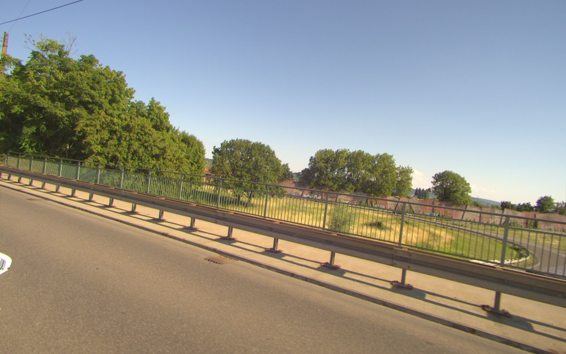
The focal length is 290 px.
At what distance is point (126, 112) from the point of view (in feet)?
83.8

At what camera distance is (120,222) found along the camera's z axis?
785 centimetres

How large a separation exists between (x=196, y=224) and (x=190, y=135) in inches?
2259

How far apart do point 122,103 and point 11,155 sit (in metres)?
11.1

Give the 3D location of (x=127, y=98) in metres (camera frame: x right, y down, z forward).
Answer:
(-15.60, -8.23, 28.93)

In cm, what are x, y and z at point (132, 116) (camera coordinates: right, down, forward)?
(-1224, -529, 2344)

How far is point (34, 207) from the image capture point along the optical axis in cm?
840

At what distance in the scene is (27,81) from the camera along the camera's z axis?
24.2 meters

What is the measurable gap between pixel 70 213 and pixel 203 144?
182ft

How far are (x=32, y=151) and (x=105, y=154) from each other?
951 cm

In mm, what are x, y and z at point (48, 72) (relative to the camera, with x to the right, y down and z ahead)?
(-18690, -8551, 23040)

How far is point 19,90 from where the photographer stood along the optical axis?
22.7 metres

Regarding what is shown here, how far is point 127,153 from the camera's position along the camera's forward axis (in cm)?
2214

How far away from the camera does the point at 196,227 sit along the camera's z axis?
26.4 ft

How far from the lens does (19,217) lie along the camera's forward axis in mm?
6913

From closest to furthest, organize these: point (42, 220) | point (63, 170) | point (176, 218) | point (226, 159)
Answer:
point (42, 220), point (176, 218), point (63, 170), point (226, 159)

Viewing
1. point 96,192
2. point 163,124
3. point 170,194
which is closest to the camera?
point 96,192

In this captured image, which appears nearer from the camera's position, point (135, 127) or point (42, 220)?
point (42, 220)

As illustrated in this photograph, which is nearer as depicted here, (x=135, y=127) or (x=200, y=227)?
(x=200, y=227)

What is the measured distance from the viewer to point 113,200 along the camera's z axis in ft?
32.4

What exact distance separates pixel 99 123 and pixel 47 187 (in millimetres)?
9646

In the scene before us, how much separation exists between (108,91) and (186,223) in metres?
22.5

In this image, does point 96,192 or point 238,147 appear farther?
point 238,147
